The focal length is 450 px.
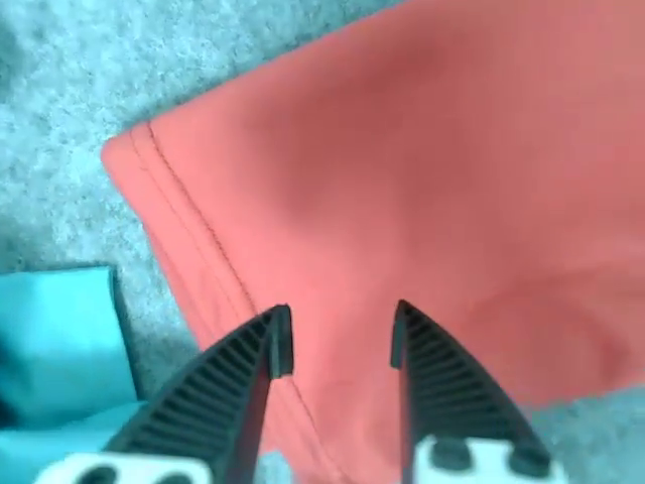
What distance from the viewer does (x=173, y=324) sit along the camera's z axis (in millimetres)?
177

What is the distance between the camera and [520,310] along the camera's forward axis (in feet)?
0.552

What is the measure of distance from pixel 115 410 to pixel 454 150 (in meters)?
0.154

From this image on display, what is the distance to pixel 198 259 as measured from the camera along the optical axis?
0.170m

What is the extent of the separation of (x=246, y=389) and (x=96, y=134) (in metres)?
0.116

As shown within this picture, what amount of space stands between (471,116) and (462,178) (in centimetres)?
2.1

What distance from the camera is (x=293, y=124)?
0.157m

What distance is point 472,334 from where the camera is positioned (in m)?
0.171

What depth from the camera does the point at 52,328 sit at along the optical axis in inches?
6.67

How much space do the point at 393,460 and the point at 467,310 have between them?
6.9cm

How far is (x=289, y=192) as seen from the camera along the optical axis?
0.163m

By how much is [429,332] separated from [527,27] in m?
0.106

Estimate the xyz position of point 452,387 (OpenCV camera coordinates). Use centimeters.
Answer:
(2.7, 3.0, 9.4)

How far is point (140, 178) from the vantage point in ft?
0.534

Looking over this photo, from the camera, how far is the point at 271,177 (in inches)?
6.38

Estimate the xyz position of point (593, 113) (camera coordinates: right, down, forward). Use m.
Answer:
(0.090, -0.043, 0.152)

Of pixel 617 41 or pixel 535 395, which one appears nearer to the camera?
pixel 617 41

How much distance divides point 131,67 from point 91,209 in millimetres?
53

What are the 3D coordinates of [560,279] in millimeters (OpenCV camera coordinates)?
(86, 13, 165)

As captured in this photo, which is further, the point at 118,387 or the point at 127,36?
the point at 118,387

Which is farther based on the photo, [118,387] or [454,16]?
[118,387]
